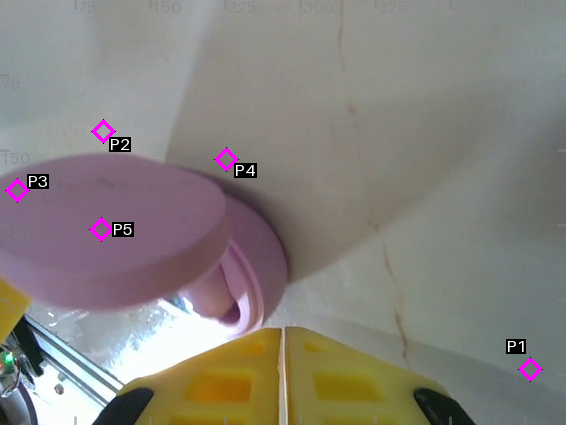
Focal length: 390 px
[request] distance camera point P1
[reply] 7.7 cm
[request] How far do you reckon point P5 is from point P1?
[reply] 8.6 cm
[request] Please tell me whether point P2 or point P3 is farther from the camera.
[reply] Point P2
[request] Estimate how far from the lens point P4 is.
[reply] 10.1 cm
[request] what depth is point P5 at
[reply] 6.8 cm
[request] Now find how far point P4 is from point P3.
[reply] 4.7 cm
